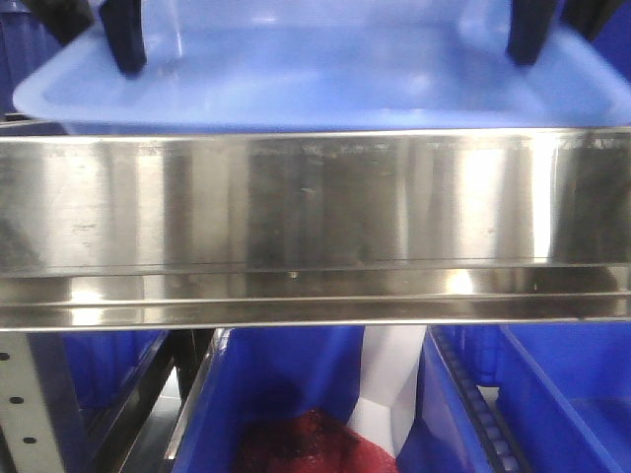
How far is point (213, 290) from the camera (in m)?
0.278
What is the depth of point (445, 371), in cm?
70.6
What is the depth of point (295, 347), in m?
0.858
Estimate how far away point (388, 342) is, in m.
0.825
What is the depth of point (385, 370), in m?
0.835
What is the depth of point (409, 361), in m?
0.806
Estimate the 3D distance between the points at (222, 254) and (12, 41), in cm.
65.2
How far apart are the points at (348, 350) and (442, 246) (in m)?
0.646
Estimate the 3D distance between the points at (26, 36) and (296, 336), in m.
0.616
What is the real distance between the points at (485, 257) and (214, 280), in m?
0.148
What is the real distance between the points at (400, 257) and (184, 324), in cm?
11.6
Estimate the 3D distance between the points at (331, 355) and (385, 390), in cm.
11.2
